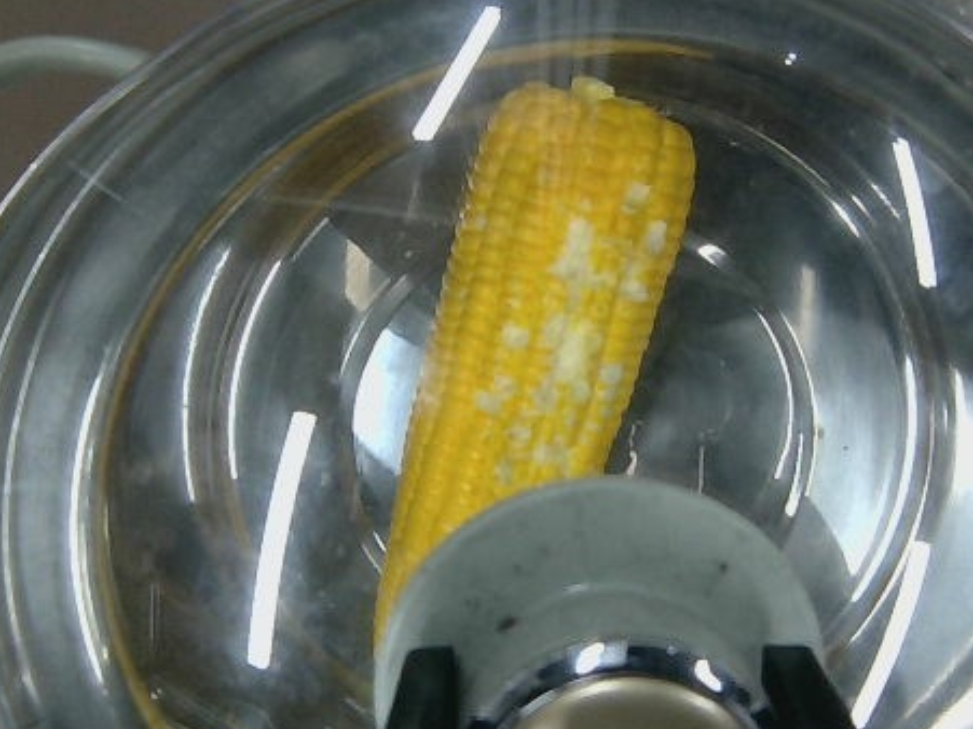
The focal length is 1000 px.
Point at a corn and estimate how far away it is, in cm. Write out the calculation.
Position in the image: (579, 195)
Edge pixels: (429, 343), (630, 395)
Size in pixels = √((630 − 429)² + (395 − 343)²) = 208 px
Physical size ≈ 4.9 cm
Depth = focal length × physical size ÷ size in pixels = 1000 × 4.9 ÷ 208 = 23.6 cm
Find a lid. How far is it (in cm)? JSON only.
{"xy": [924, 361], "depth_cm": 25.0}
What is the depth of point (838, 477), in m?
0.28
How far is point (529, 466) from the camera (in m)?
0.23
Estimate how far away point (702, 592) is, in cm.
14.6
